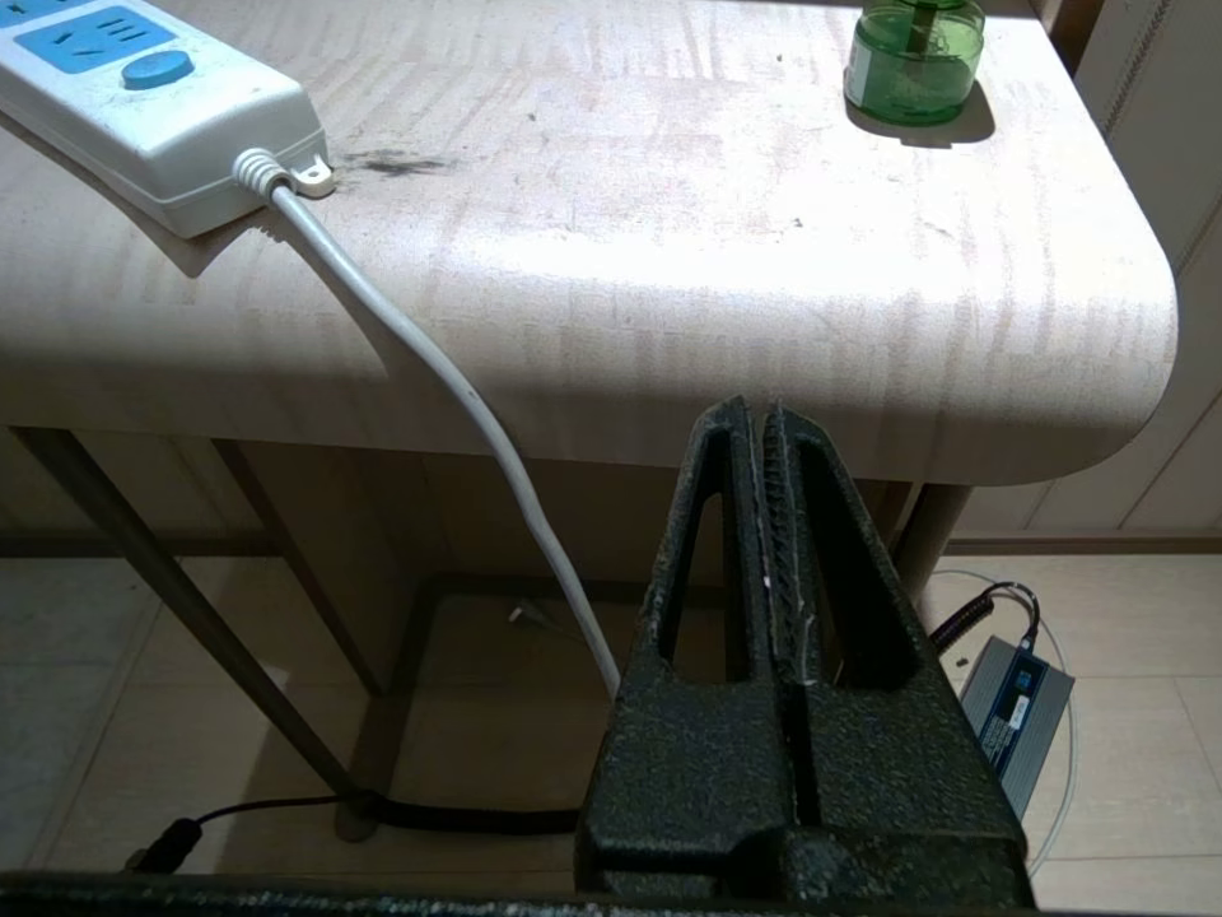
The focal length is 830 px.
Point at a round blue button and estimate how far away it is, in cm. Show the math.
Position in the image: (161, 68)
Endpoints: (124, 78), (191, 61)
Span in pixels = sqrt((191 - 124)**2 + (78 - 61)**2) = 69 px
True span ~ 1.9 cm
Depth = focal length * true span / span in pixels = 830 * 1.9 / 69 = 22.9 cm
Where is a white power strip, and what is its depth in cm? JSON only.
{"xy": [105, 74], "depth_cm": 23.7}
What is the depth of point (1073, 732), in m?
0.976
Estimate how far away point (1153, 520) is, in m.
1.083
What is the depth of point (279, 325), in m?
0.245
